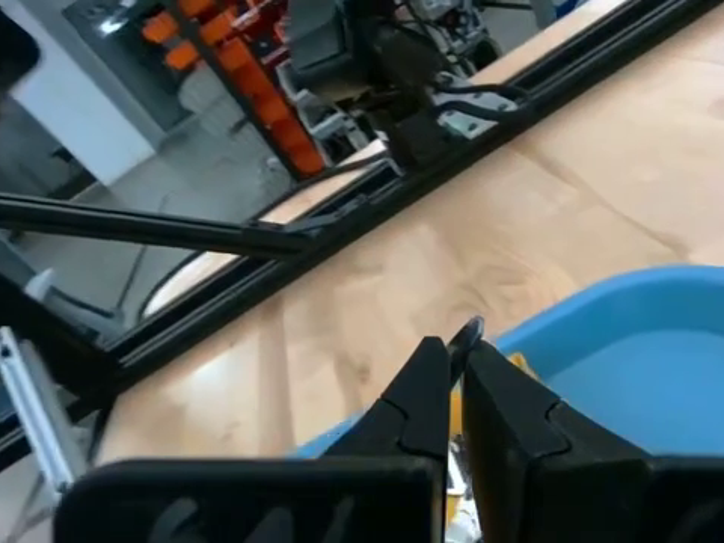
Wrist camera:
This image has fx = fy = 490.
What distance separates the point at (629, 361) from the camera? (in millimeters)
I'd estimate 205 millimeters.
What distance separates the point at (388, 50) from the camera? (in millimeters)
I'd estimate 346 millimeters.
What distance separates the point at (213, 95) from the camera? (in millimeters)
I'd estimate 2404 millimeters.
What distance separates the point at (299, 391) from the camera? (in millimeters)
I'd estimate 317 millimeters.
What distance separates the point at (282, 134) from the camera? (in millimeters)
I'd estimate 2363 millimeters.
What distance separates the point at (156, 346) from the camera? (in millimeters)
I'd estimate 440 millimeters.
